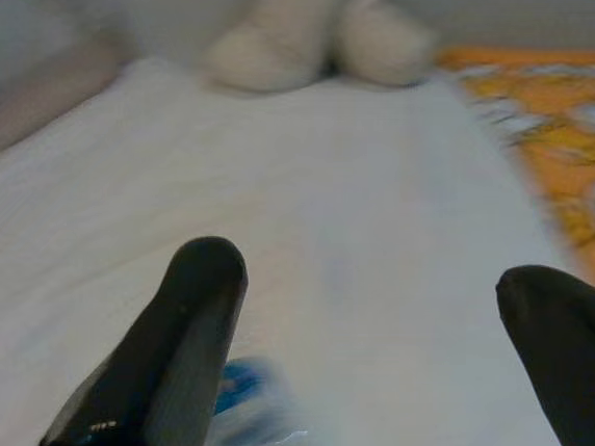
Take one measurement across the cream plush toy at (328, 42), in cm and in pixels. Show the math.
Actual span ~ 44.3 cm
Edge pixels: (216, 42), (436, 42)
Span in pixels = 436 - 216 = 220 px
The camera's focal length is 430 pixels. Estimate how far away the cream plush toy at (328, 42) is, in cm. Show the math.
Depth = focal length * actual span / span in pixels = 430 * 44.3 / 220 = 86.6 cm
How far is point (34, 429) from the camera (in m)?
0.295
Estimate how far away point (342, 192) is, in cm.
53.9
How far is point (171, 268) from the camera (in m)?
0.089
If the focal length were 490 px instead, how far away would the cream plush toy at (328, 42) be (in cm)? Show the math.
Depth = focal length * actual span / span in pixels = 490 * 44.3 / 220 = 98.7 cm
